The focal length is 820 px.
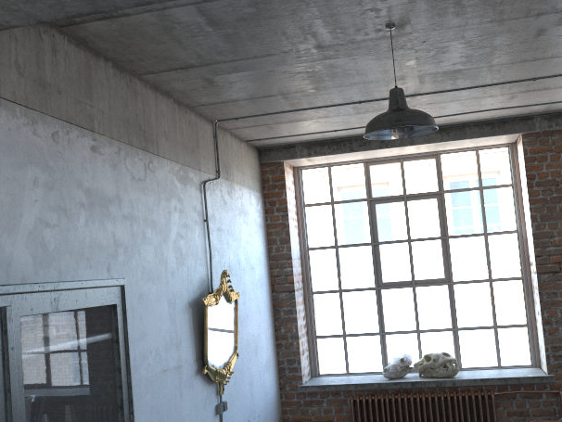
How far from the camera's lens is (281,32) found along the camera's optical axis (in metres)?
5.66

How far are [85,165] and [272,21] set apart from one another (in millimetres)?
1536

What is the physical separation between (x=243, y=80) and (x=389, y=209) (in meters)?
4.76

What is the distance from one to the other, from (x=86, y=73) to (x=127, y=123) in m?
0.73

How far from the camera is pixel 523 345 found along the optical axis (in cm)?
1077

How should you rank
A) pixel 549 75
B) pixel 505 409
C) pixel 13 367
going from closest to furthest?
pixel 13 367
pixel 549 75
pixel 505 409

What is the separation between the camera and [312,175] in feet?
37.5

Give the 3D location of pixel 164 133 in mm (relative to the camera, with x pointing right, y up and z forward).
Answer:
(-989, 662, 6934)

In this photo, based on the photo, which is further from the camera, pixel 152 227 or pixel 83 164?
pixel 152 227

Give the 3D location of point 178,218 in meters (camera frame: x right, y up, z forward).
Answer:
(-0.89, -0.06, 7.09)

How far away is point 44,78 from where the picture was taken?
480 centimetres

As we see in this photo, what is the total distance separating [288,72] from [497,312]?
17.9ft

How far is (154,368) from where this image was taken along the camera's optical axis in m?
6.15

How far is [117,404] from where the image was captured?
13.1 feet

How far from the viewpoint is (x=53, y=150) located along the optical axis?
4.82 metres

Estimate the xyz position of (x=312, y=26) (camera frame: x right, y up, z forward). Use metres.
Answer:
(0.21, 1.24, 5.58)

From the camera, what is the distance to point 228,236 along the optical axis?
8.73 meters

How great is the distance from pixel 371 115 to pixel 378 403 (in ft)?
11.9

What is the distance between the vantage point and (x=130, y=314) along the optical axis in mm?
5770

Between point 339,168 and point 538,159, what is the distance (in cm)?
258

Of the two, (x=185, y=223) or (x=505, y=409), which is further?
(x=505, y=409)

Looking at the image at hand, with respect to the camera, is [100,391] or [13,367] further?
[100,391]

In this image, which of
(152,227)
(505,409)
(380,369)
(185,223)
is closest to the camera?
(152,227)
